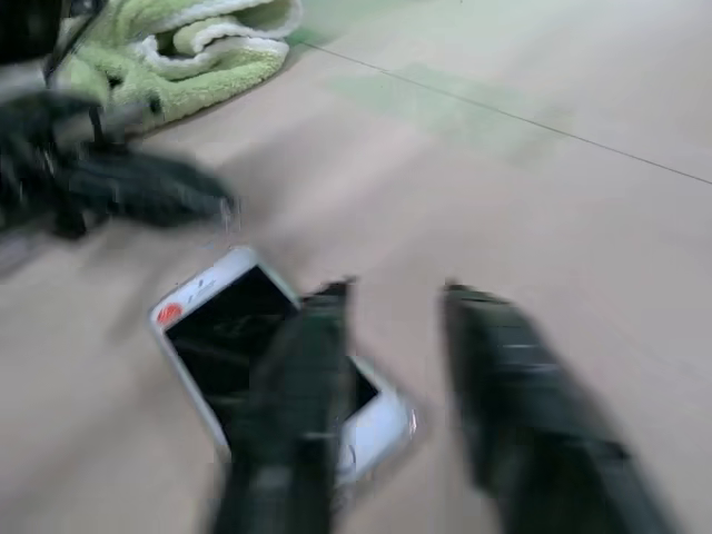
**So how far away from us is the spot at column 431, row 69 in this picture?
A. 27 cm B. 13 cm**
A.

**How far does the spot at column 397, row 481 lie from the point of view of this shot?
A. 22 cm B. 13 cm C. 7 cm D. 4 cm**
B.

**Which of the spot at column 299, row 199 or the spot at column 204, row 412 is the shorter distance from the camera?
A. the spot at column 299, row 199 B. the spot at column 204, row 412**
B.

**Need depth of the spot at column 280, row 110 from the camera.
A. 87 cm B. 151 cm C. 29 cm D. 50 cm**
C.

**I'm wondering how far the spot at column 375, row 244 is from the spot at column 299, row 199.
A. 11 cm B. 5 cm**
B.

